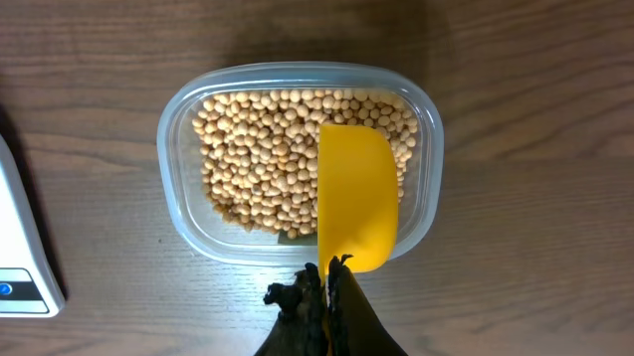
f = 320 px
Q: From this vantage point, how far off is the spot at <202, 328>?
A: 0.319 meters.
Q: Find the depth of the spot at <626, 244>.
A: 0.284 meters.
Q: Not the pixel distance, the real one: how far is the spot at <85, 27> from the spot at <299, 200>?
A: 0.196 meters.
Q: camera distance: the spot at <228, 54> less than the spot at <556, 217>? Write 1 for yes and 0 for no.
A: 1
